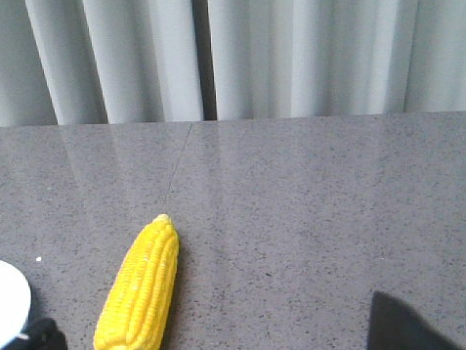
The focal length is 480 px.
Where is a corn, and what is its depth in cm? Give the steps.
Position in the image: (132, 321)
Edge pixels: (114, 284), (169, 302)
Size in pixels = √((169 − 114)² + (302 − 284)²) = 58 px
Real size ≈ 4.5 cm
Depth = focal length × real size / size in pixels = 480 × 4.5 / 58 = 37.2 cm
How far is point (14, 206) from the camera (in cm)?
58.1
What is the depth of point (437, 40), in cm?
66.8
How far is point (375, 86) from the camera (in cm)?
70.0
